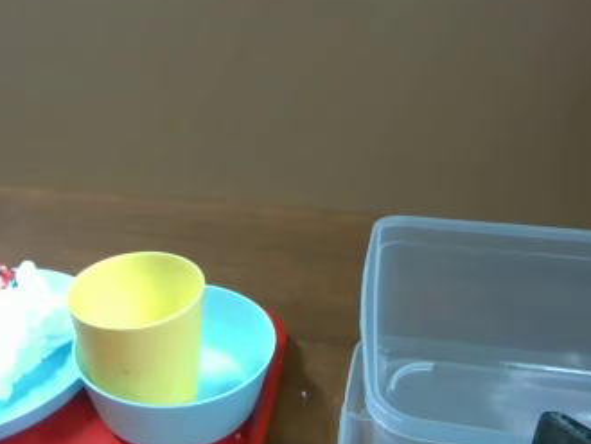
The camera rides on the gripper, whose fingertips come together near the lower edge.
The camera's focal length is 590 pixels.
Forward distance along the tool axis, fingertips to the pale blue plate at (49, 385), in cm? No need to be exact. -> 22cm
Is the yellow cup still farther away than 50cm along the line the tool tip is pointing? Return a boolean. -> false
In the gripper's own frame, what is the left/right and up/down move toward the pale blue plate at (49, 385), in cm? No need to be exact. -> left 13cm / down 17cm
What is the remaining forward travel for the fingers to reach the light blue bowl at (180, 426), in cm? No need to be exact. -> 16cm
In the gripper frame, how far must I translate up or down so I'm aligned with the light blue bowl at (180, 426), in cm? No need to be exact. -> down 15cm
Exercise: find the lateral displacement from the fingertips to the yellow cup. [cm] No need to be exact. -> left 7cm
